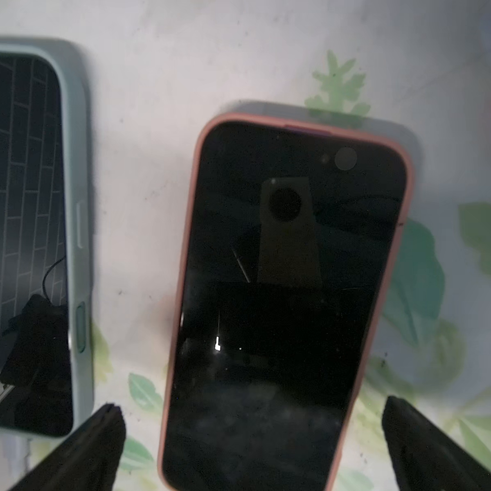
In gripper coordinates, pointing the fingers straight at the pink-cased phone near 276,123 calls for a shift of 1 centimetre to the right and 8 centimetres up.
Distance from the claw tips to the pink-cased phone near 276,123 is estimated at 9 centimetres.
